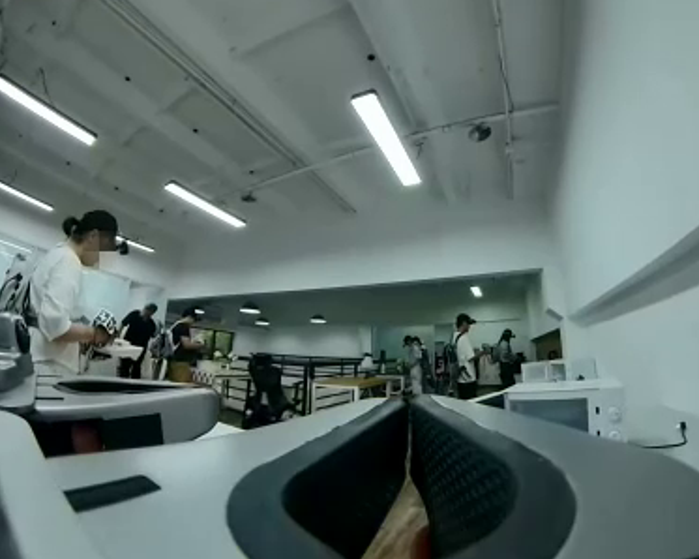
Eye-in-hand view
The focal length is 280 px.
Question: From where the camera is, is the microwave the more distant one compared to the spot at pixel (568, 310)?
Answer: no

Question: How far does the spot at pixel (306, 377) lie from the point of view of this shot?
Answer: 4.22m

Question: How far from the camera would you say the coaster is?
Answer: I don't see any coaster in this image.

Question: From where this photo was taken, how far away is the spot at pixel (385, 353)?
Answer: 5.46m

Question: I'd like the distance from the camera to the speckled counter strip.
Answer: I can't see the speckled counter strip here.

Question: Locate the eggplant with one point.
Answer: This photo doesn't show any eggplant.

